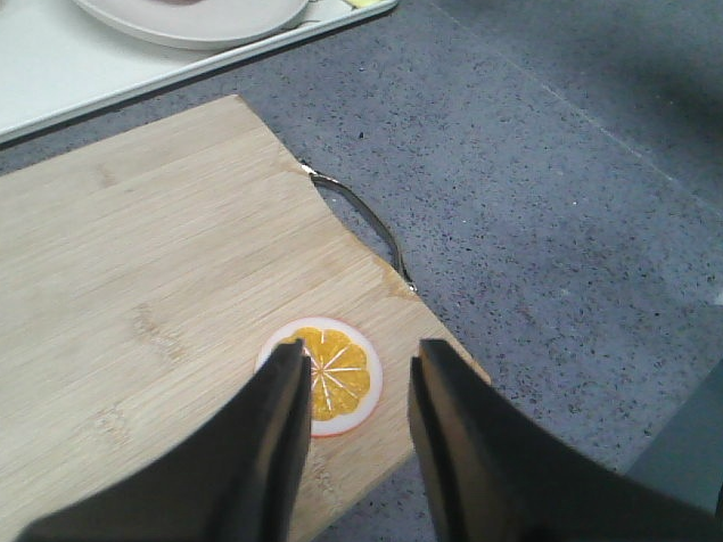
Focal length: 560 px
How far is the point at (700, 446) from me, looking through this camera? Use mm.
283 mm.
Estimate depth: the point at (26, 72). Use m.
0.363 m.
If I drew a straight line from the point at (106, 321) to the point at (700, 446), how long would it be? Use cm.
29.5 cm.
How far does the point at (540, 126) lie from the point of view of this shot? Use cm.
40.0 cm.
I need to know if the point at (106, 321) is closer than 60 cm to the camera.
Yes.
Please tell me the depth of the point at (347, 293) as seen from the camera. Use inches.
11.3 in.
